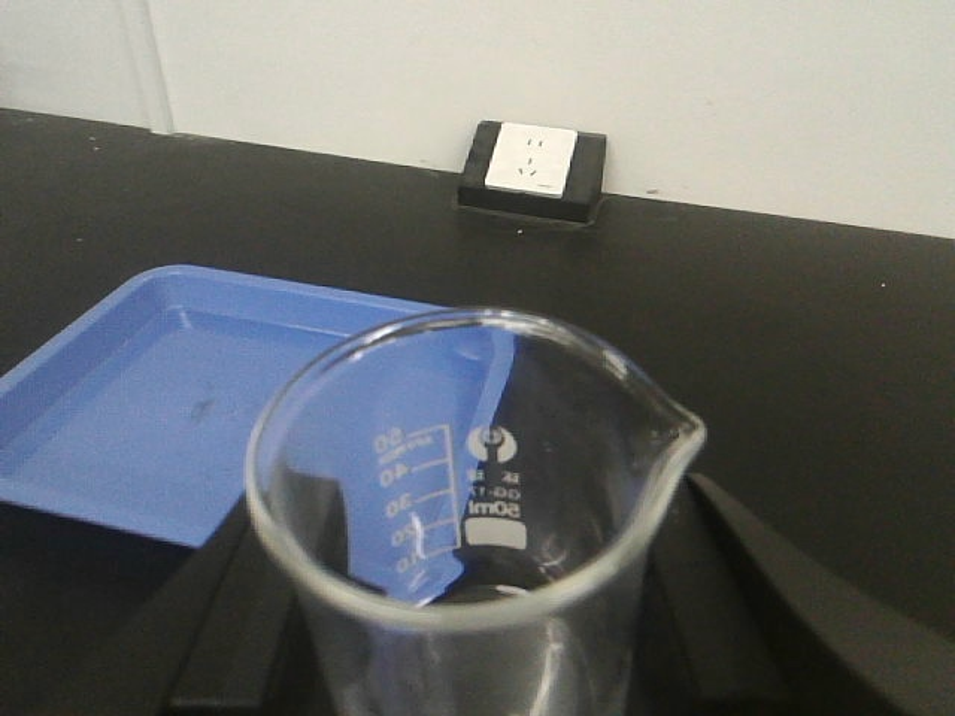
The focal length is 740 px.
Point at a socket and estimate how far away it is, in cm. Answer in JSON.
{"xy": [528, 170], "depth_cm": 79.7}
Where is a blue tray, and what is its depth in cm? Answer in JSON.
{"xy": [127, 418], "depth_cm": 50.8}
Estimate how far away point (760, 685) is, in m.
0.075
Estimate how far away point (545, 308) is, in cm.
64.0
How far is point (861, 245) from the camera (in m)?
0.755
